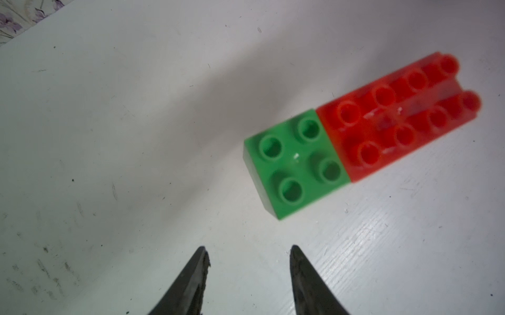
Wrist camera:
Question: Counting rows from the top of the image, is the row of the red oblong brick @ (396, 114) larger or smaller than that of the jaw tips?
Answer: smaller

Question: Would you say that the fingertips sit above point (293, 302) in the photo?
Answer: yes

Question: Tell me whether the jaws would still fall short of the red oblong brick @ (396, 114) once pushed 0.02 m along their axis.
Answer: no

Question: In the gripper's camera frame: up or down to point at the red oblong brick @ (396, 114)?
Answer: up

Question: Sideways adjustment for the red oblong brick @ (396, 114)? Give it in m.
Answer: right: 0.060 m

